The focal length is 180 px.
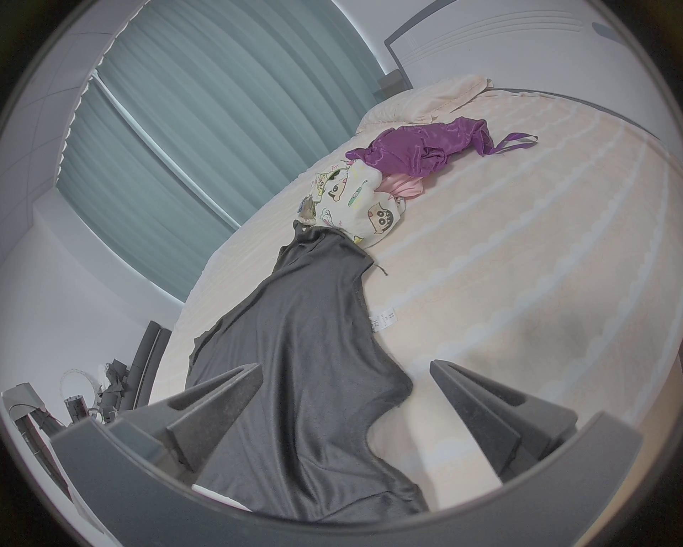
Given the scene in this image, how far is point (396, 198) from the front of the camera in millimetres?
310

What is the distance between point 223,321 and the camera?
43.7 cm

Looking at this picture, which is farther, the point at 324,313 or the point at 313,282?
the point at 313,282

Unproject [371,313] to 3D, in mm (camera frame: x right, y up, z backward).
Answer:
(37, -48, -220)

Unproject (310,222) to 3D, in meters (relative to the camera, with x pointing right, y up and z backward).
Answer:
(-0.074, 0.120, -0.421)

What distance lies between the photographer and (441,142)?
27.6 centimetres

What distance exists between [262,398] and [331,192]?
13.66 inches

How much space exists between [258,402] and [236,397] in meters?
0.219

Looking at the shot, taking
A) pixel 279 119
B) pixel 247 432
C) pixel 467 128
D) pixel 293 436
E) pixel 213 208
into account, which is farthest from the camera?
pixel 213 208

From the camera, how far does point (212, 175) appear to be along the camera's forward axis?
1262mm

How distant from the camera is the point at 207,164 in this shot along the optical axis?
1.192 metres

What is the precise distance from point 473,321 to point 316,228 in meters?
0.291

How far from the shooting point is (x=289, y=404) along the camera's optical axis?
0.643ft

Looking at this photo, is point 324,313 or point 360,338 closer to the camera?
point 360,338

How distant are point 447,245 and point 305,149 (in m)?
1.525

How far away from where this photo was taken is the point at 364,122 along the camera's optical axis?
95.3 cm

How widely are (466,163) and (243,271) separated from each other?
68.6 cm

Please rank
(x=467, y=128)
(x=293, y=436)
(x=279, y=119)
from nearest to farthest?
(x=293, y=436), (x=467, y=128), (x=279, y=119)

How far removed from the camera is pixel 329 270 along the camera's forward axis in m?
0.297

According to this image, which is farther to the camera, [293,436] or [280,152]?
[280,152]

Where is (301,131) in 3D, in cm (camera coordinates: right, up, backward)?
(-31.6, 111.4, -121.1)

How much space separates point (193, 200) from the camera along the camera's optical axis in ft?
4.407

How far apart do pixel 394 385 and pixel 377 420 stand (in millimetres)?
37
